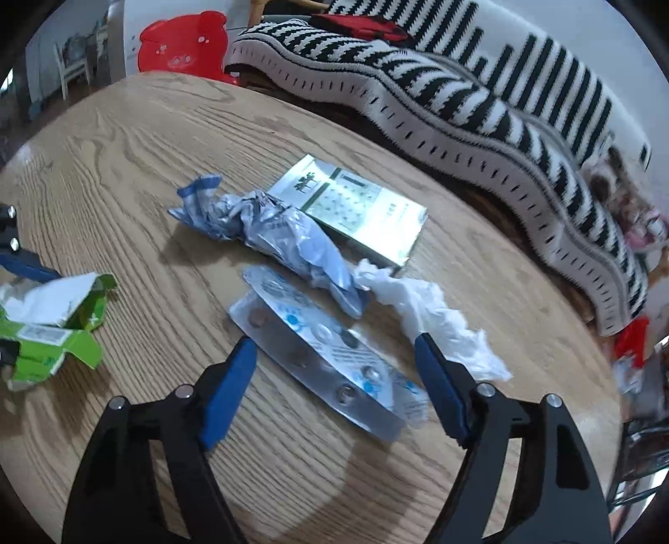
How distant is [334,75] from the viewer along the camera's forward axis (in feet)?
1.696

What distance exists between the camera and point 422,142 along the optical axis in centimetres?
52.2

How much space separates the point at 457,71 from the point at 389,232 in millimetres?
968

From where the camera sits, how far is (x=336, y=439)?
0.107m

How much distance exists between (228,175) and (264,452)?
0.188 m

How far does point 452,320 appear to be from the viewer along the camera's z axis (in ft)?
0.399

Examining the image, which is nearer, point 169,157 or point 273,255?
point 273,255

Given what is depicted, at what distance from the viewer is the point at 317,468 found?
0.098 m

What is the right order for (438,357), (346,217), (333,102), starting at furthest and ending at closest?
(333,102), (346,217), (438,357)

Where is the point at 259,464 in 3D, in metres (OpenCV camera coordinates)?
(-0.036, 0.090, 0.093)

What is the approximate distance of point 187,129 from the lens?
20.4 cm

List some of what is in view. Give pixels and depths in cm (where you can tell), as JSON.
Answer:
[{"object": "round wooden table", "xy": [126, 146]}, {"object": "silver blister pack", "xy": [326, 355], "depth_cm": 10.9}, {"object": "flat silver-green box", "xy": [359, 213], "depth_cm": 16.4}, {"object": "red pig-shaped stool", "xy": [184, 42]}, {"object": "crumpled blue wrapper", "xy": [271, 230], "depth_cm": 13.6}, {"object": "white tissue", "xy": [434, 322], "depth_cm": 12.1}]

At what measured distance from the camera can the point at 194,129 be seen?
20.5cm

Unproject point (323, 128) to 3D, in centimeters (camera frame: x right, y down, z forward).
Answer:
(-1.4, -15.3, 24.0)

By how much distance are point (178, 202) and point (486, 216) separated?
62.4 centimetres

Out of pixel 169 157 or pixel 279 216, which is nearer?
pixel 279 216

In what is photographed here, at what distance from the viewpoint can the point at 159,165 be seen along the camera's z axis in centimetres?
17.1

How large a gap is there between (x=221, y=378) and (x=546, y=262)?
68.6 centimetres
